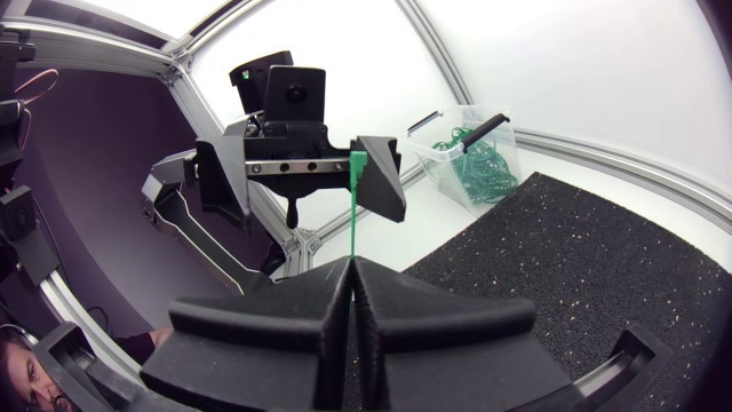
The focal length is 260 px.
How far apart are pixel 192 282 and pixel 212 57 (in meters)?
1.291

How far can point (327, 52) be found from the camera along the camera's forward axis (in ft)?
2.304

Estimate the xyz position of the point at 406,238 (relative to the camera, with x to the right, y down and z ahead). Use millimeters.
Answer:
(120, 107, 595)

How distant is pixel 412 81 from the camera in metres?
0.762

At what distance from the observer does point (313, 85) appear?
18.6cm

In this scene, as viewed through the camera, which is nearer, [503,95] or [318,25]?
[503,95]

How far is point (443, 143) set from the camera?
64.0 cm

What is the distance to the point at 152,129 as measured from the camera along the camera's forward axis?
1.514 m

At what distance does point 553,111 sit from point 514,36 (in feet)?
0.642

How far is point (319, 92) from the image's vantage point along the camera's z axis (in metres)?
0.189

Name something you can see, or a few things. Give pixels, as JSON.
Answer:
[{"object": "transparent bin", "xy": [476, 155]}, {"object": "tie", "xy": [358, 164]}]

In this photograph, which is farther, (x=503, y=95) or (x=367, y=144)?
(x=503, y=95)

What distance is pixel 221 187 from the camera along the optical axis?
15.2cm

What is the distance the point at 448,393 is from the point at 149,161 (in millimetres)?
1995

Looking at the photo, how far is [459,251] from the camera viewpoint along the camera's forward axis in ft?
1.450

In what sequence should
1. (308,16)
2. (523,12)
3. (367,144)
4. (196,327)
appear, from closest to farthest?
1. (196,327)
2. (367,144)
3. (523,12)
4. (308,16)

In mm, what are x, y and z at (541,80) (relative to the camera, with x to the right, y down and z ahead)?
(419, -253, 434)

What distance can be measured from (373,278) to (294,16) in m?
0.832
